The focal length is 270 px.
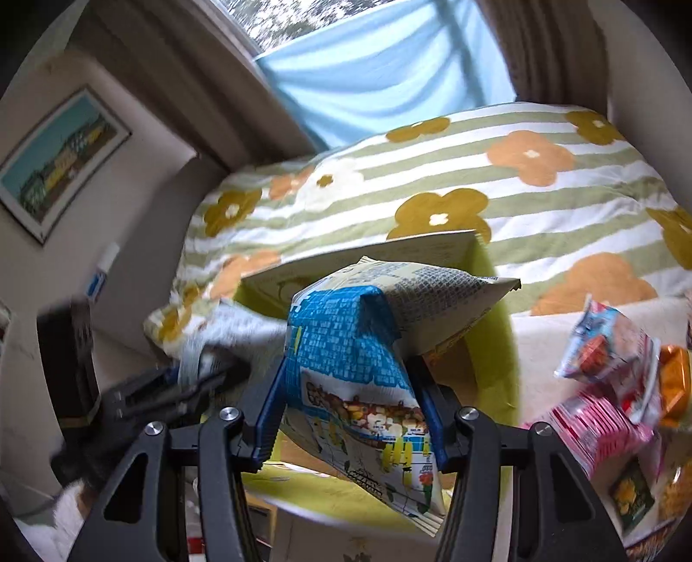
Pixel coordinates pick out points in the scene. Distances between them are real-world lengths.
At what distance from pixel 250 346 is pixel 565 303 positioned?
1.560 feet

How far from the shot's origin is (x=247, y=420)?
73 mm

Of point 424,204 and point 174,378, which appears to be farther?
point 424,204

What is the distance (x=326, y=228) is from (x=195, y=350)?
0.699 meters

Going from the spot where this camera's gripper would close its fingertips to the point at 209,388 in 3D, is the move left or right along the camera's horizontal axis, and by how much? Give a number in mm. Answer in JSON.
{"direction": "left", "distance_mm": 89}

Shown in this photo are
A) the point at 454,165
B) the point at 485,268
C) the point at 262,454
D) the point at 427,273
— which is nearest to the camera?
the point at 262,454

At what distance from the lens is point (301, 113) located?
1.160 m

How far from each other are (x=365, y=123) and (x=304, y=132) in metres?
0.327

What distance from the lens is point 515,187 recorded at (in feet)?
1.793

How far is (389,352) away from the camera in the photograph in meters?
0.085

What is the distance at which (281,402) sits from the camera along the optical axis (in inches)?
3.71

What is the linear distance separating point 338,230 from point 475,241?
1.975 feet

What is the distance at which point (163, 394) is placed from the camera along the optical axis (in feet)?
0.437

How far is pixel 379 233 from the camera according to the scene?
681mm

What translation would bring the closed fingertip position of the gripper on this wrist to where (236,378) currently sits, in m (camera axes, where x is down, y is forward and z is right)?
(0.018, 0.031, -0.074)

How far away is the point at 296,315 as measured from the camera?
0.107 m

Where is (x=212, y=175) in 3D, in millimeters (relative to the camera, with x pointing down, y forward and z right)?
(-674, 1238, -751)

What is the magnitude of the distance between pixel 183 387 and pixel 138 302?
1028mm

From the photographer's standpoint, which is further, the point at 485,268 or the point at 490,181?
the point at 490,181

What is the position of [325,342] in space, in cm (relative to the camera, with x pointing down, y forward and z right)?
(1.6, 9.0, -0.7)

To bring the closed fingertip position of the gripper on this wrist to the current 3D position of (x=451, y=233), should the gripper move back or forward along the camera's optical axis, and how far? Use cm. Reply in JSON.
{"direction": "forward", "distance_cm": 8.2}

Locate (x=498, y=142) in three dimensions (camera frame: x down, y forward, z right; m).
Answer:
(-0.485, 0.636, 0.478)

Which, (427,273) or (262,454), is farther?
(427,273)

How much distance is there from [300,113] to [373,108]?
15.55 inches

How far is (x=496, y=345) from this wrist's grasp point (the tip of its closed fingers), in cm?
15.6

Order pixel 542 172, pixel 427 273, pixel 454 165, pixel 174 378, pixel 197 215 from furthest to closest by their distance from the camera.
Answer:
pixel 197 215 → pixel 454 165 → pixel 542 172 → pixel 174 378 → pixel 427 273

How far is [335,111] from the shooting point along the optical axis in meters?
1.125
